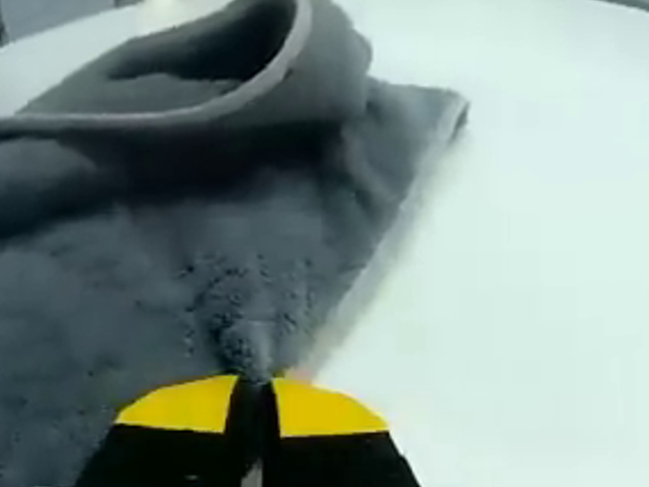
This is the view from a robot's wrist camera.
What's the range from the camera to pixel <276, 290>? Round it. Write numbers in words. Fourteen centimetres.
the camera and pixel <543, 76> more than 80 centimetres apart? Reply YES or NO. NO.
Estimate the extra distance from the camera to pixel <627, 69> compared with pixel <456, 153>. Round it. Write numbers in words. Fourteen centimetres.
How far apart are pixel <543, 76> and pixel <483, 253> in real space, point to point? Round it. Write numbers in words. Twenty-five centimetres.
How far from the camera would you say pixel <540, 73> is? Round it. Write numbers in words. Thirty-six centimetres.
